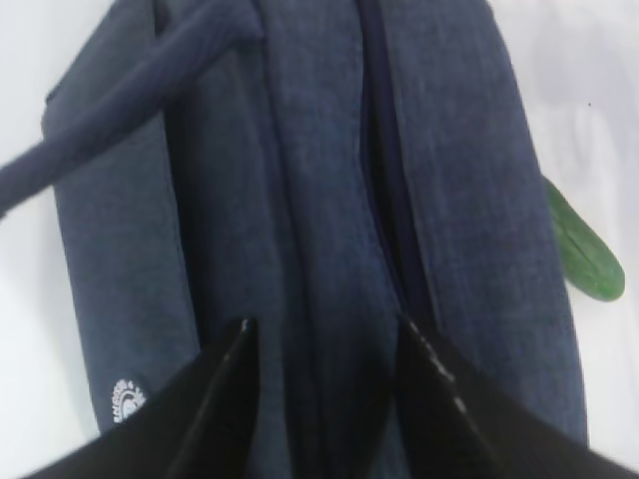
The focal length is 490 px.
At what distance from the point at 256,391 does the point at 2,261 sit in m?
0.17

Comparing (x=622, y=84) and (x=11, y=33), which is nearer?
(x=11, y=33)

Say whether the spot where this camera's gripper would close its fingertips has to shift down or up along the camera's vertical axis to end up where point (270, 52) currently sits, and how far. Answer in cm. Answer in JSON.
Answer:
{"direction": "up", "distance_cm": 7.5}

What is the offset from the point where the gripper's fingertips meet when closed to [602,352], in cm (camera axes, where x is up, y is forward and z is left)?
(-7.3, 29.5, -23.4)

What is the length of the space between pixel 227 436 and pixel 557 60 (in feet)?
1.61

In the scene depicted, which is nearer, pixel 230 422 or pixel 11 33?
pixel 230 422

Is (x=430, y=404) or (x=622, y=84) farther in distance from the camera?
(x=622, y=84)

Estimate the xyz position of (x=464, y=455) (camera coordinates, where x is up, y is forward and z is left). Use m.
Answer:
(-0.033, 0.071, -0.021)

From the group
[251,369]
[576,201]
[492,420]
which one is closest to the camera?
[492,420]

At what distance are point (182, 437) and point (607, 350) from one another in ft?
1.45

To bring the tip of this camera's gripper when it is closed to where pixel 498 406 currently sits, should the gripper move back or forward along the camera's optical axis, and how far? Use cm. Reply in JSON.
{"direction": "back", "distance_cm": 4.1}

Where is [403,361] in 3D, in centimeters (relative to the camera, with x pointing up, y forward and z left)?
(-3.1, 10.9, -1.9)

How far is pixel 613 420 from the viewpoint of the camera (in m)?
0.41

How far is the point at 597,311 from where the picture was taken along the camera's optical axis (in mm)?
421

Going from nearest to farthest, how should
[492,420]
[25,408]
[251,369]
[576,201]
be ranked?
[492,420] → [251,369] → [25,408] → [576,201]

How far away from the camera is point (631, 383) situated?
42.7cm

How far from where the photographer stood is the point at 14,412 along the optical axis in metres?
0.21

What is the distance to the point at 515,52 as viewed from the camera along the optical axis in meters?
0.45

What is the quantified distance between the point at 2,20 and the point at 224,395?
0.24 metres

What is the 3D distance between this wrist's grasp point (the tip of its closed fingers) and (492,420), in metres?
0.05

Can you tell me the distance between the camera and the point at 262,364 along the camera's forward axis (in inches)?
4.67

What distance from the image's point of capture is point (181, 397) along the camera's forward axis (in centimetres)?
8.2

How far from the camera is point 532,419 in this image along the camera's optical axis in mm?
76

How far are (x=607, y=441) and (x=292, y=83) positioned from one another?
426mm

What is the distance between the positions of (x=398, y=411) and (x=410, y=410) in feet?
0.04

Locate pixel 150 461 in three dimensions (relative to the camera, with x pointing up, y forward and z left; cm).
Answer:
(-3.1, 6.4, 2.2)

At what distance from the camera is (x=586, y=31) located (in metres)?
0.50
